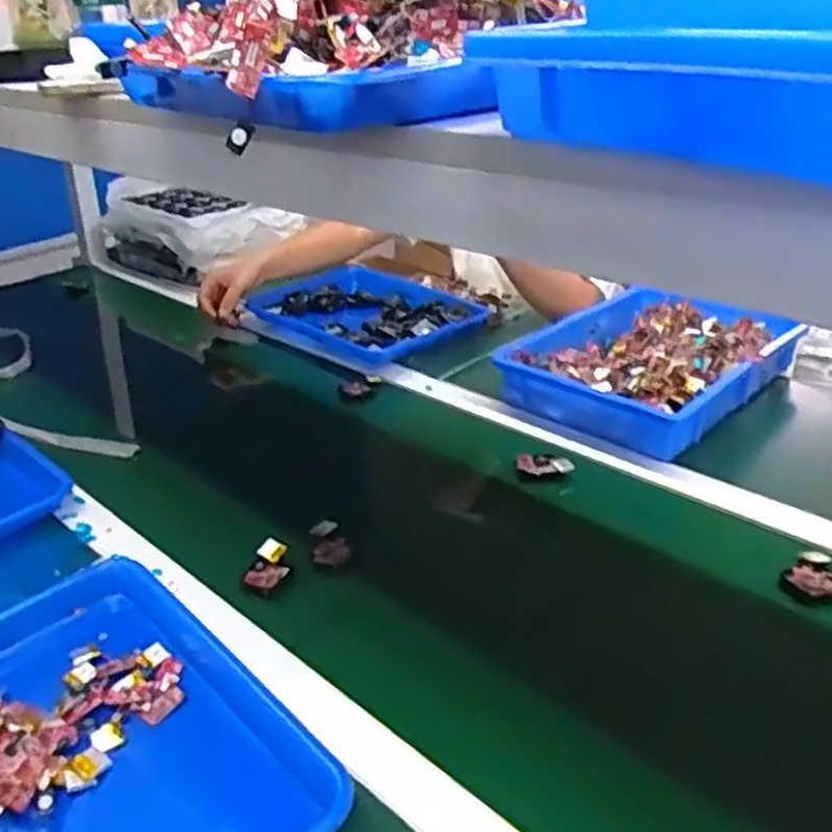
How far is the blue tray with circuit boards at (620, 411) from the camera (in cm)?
103.0
